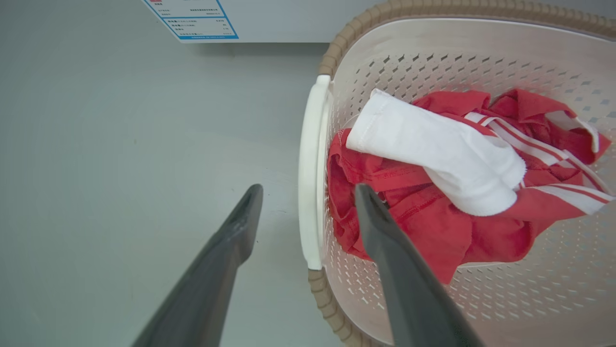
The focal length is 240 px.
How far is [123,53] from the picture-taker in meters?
0.315

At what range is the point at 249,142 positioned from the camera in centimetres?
30.5

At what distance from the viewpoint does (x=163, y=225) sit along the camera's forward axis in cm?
30.5

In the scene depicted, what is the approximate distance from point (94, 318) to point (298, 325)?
27.5 cm

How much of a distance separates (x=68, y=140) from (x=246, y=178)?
257mm

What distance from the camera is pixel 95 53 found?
0.314 meters

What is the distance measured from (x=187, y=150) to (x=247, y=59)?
14.5 cm

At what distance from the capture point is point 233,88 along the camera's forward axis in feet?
1.012

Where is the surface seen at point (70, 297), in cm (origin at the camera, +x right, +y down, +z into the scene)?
(-32.6, 15.4, 29.9)

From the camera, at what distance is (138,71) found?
31.4cm

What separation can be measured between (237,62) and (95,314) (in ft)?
1.271

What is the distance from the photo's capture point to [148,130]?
310 millimetres

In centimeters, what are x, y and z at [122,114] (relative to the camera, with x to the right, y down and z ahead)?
(-25.4, -9.5, 31.0)

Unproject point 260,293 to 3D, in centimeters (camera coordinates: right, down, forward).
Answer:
(-5.9, 13.1, 28.0)

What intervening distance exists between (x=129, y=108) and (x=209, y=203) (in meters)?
0.172

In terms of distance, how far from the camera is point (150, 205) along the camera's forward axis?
1.008 ft

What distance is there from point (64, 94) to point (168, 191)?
0.209 m

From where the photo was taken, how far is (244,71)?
0.308m
